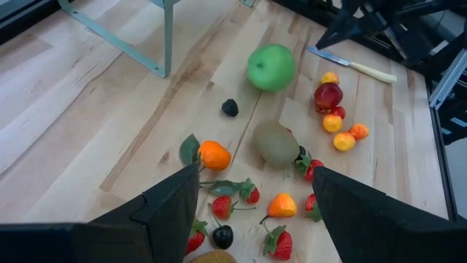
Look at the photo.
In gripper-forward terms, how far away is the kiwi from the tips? around 199 millimetres
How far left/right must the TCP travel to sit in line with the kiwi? 44 millimetres right
